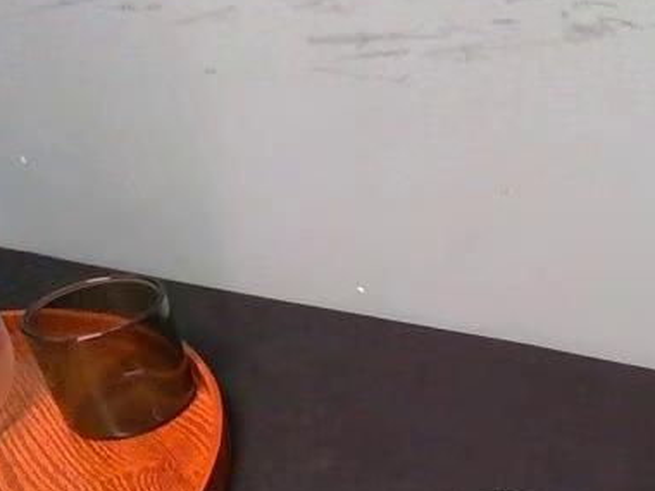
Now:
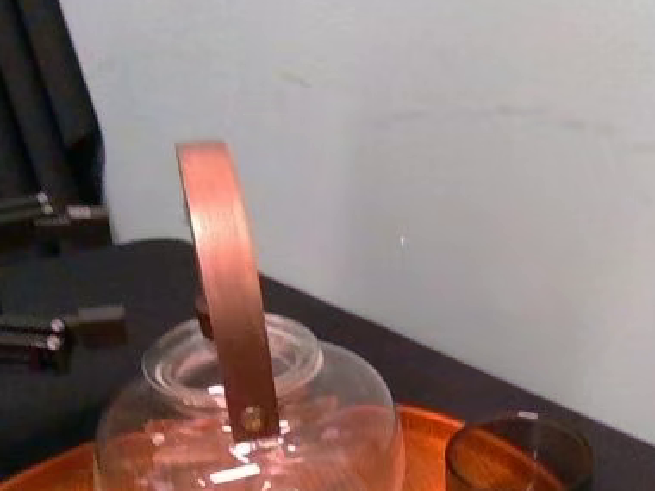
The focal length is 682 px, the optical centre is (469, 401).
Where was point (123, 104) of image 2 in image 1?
out of view
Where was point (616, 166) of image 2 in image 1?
[173, 43]
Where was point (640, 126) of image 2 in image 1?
[178, 0]
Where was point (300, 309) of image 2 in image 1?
out of view
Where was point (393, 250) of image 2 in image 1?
[17, 171]
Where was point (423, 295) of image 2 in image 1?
[60, 212]
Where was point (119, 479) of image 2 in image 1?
out of view
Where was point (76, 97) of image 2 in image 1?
out of view
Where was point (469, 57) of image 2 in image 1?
out of view
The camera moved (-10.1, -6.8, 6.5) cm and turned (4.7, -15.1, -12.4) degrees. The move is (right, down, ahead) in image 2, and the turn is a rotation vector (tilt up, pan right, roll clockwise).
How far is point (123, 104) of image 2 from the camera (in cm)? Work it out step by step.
Same point in image 1: out of view, so can't triangulate
Estimated depth ≈ 79.6 cm
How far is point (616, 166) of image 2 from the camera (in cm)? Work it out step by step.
Same point in image 1: (173, 43)
Lens distortion: small
Without the rotation = (173, 43) rotated by (-4.7, 15.1, 12.4) degrees = (443, 99)
Disparity in x = 443 − 616 = -173 px
Pixels from centre = 443 − 469 = -26 px
Depth = (focal length × move right − pixels from centre × move ahead) / disparity = (682 × (-10.1) − (-26) × 6.5) / (-173) = (-6888.2 − (-169)) / (-173) = -6719.2 / (-173) = 38.8 cm
